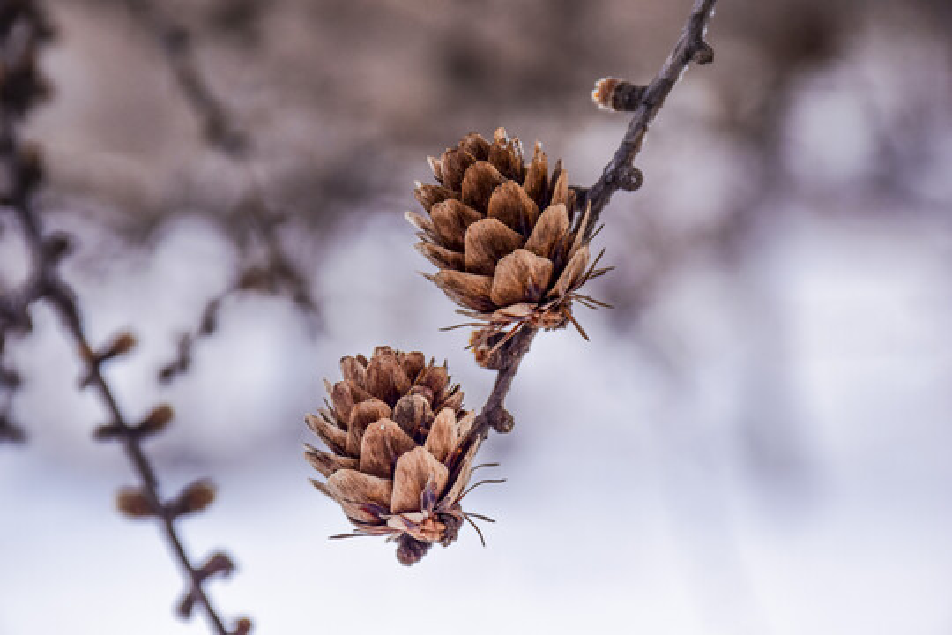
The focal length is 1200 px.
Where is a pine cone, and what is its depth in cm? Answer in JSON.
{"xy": [505, 239], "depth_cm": 17.0}
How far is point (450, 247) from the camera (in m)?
0.175
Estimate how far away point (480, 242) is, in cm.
17.0
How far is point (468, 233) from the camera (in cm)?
16.9
